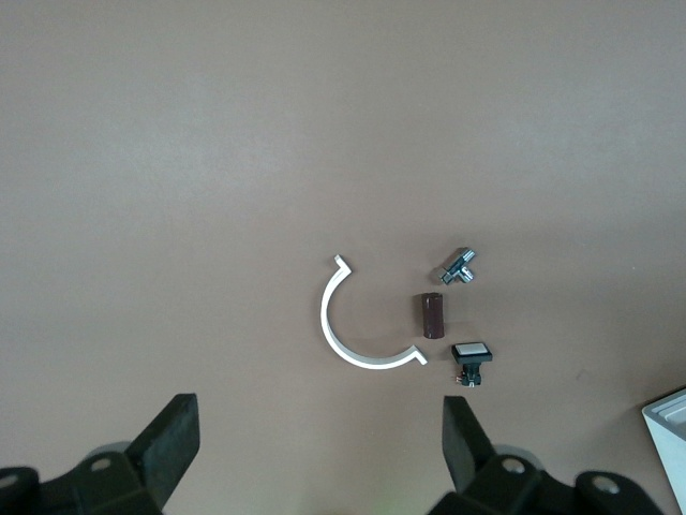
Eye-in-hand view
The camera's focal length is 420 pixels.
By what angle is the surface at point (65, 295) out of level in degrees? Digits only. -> 0
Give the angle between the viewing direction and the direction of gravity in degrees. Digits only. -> 9
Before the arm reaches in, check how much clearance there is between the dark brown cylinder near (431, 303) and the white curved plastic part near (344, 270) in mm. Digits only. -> 21
